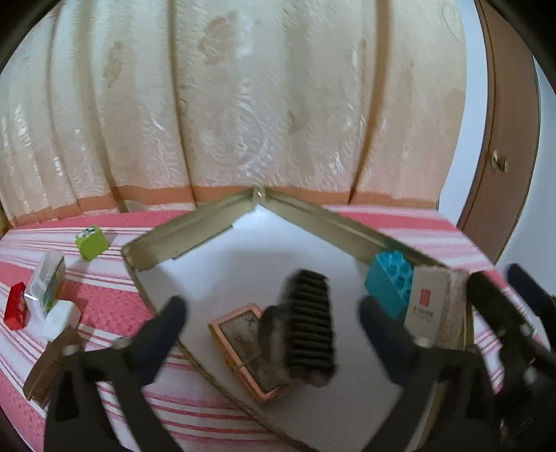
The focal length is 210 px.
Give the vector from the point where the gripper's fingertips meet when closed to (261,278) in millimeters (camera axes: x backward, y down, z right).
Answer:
(-81, 6, -10)

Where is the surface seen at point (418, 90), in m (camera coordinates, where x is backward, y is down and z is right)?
(-0.225, -0.246, 0.245)

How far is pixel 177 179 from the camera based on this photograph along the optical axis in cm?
29.8

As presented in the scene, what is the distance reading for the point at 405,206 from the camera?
0.388 meters

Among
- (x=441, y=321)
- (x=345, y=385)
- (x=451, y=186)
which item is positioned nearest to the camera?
(x=441, y=321)

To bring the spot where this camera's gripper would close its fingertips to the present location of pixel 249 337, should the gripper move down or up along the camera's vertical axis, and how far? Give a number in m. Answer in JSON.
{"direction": "down", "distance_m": 0.035}

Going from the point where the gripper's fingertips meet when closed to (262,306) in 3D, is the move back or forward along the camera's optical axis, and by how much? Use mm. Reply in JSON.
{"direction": "forward", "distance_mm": 54}

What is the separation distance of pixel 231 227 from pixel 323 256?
12.4cm

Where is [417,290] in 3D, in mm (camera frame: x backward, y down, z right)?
(-128, 39, 109)

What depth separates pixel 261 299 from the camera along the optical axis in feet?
0.628

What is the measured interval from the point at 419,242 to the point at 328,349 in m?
0.300

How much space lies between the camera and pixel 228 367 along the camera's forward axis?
13.2 centimetres

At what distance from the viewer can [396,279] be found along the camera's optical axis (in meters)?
0.158

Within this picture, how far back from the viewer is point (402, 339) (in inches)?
2.64

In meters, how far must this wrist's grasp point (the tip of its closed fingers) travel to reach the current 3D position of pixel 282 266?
0.096

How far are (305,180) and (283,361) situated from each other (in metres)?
0.300

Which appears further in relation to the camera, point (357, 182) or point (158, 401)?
point (357, 182)

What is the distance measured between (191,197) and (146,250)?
162mm

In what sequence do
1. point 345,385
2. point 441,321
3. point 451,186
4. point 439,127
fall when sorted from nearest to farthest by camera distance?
point 441,321 < point 345,385 < point 439,127 < point 451,186

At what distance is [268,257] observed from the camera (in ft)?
0.776

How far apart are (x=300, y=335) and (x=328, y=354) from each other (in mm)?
17

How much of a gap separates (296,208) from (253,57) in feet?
0.703

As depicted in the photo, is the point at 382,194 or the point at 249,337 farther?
the point at 382,194

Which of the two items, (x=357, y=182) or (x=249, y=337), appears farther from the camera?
(x=357, y=182)

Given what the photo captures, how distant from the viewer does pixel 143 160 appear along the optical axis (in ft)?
0.884

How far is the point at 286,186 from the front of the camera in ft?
1.112

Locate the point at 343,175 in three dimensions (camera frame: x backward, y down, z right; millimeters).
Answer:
(-331, -104, 119)
